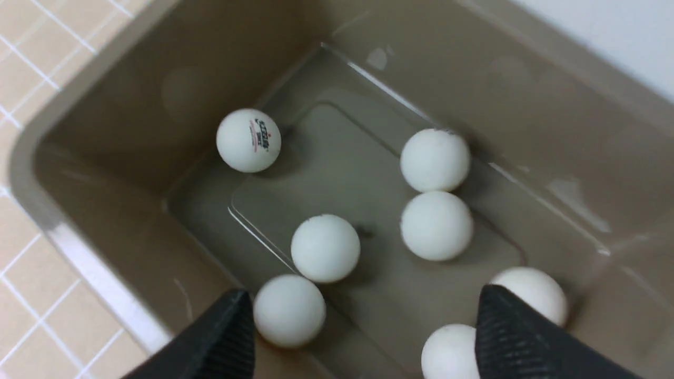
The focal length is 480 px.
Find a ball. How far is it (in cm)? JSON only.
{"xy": [249, 135], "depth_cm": 28.8}
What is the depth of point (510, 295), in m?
0.106
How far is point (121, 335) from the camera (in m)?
0.304
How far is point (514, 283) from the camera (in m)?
0.250
